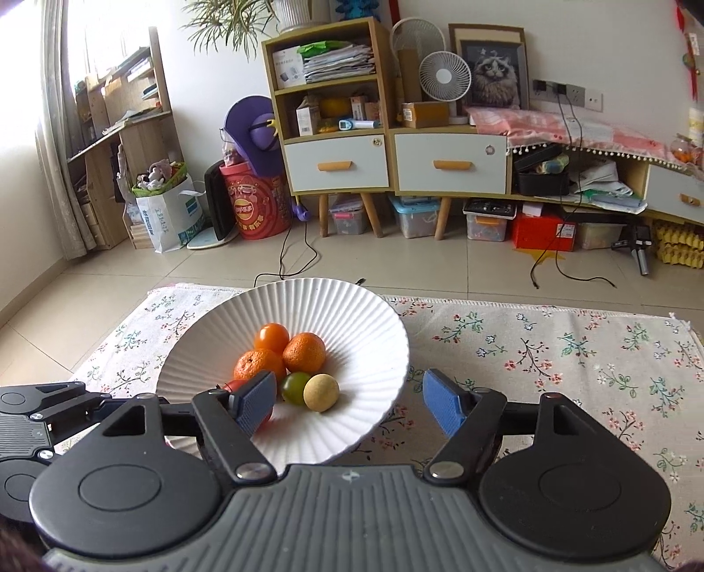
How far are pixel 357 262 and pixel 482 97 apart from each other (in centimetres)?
78.2

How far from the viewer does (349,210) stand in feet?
3.91

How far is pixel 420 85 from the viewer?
0.93m

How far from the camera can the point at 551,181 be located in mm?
847

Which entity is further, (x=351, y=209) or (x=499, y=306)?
(x=351, y=209)

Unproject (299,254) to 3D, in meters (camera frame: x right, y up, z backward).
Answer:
(-0.181, 0.161, -1.188)

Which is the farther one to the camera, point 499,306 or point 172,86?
point 172,86

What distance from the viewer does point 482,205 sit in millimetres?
1021

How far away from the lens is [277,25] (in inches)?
35.59

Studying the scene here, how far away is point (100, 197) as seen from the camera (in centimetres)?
158.8

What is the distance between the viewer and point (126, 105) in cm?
145.4

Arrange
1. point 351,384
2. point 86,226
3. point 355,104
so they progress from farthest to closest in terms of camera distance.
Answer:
point 86,226 > point 355,104 > point 351,384

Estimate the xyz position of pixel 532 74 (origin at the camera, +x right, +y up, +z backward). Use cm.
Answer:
(68.2, 83.7, -86.3)

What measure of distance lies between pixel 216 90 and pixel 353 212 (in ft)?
2.99

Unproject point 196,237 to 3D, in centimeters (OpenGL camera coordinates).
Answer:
(-76.8, 30.7, -150.1)

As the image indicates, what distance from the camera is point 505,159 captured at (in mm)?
875

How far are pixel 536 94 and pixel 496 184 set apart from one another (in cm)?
45.5

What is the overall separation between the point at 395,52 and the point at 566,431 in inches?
47.69

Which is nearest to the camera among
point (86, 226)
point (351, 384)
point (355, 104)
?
point (351, 384)

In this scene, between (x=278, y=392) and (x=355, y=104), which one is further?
(x=355, y=104)

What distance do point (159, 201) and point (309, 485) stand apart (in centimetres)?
159.8

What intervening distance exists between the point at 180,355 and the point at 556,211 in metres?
1.15

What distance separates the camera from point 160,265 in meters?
1.36
